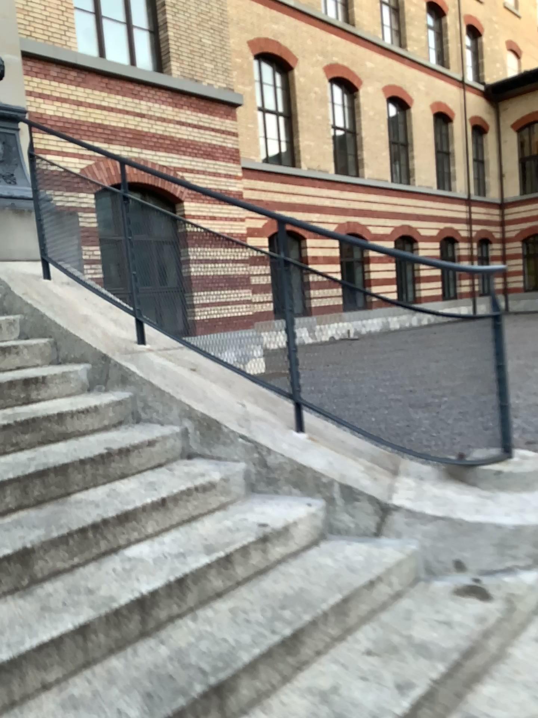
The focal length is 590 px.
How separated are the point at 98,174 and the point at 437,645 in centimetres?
292

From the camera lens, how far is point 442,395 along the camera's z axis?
2.58 meters

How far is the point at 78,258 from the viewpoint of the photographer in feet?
11.7

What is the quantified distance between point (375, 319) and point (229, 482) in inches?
36.6

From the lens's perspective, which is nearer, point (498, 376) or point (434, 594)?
point (434, 594)

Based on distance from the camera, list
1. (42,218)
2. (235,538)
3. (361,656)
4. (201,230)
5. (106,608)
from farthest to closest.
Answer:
(42,218) > (201,230) > (235,538) > (361,656) > (106,608)

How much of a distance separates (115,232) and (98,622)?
219 centimetres

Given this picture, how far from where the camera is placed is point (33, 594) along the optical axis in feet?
5.73

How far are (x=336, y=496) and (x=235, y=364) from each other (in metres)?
0.84

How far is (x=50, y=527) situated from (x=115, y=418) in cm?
84

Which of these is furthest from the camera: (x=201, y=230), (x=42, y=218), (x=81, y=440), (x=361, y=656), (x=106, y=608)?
(x=42, y=218)

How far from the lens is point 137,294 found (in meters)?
3.21

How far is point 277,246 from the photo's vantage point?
8.79 feet

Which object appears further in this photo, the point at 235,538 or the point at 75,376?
the point at 75,376

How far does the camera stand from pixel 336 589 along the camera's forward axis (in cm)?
196

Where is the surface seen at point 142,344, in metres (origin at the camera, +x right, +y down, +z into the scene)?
(-0.67, -0.03, 3.18)

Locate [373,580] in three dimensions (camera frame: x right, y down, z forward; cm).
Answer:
(36, 79, 203)

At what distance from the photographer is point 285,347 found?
2.70 metres

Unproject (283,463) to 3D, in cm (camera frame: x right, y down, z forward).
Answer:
(6, 46, 244)

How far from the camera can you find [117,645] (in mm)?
1666

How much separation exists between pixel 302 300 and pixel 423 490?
3.16 ft

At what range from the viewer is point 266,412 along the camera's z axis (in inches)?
110
